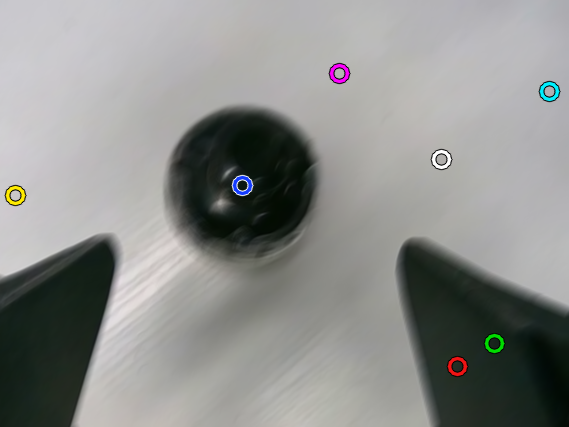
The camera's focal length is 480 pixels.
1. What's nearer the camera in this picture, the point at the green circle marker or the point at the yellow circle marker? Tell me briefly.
Looks like the point at the green circle marker.
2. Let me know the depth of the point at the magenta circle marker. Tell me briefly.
I'd say 29.5 centimetres.
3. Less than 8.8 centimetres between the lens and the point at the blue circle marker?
no
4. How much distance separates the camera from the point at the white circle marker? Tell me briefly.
That's 29.5 centimetres.
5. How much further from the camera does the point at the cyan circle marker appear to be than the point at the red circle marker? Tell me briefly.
About 20.3 centimetres further away.
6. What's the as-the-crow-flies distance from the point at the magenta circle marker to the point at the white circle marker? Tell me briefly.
Straight line: 8.2 centimetres.
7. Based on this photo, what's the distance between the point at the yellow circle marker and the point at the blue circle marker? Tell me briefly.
17.4 centimetres
